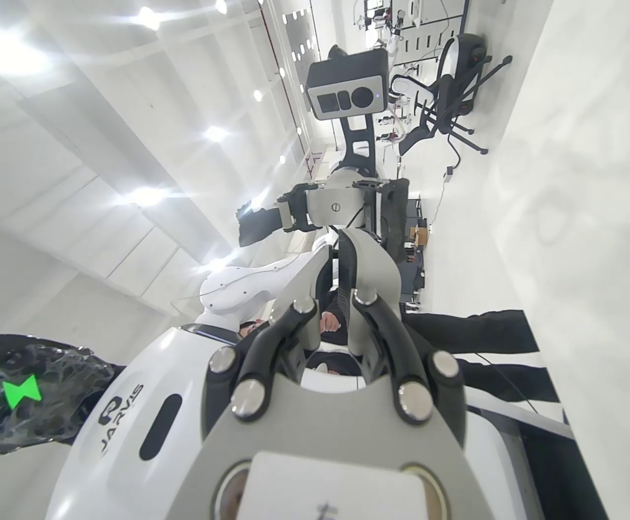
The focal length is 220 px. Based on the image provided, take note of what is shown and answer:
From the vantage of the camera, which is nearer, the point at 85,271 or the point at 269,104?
the point at 85,271

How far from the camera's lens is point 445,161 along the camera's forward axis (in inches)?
122.60

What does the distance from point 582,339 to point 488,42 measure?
2713mm

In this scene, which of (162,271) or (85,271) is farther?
(162,271)

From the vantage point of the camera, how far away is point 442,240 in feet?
10.58

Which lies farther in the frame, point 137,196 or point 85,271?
point 137,196

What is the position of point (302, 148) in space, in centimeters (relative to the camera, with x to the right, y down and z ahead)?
(-92.1, -278.2, 641.4)

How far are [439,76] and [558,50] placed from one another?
2.51 metres

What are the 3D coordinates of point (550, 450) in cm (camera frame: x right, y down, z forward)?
(43.0, 41.2, 43.3)

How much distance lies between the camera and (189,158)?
3.72 m

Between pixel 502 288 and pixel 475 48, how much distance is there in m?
2.01

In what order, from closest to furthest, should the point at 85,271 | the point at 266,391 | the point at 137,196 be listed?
the point at 266,391
the point at 85,271
the point at 137,196

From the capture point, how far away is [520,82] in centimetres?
144.7

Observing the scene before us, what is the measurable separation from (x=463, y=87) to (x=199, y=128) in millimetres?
4060

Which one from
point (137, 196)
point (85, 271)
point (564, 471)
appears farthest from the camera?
point (137, 196)

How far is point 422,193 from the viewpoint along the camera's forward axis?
4.47m

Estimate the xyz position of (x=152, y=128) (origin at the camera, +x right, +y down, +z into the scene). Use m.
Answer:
(-2.667, -1.688, 3.236)

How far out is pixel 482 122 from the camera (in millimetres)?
2003

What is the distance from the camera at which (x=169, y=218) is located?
3545mm

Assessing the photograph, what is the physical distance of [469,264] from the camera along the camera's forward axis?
218.8 centimetres

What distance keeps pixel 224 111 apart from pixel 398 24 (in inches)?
137.25

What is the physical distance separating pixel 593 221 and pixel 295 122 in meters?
6.85

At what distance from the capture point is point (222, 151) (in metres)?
4.23
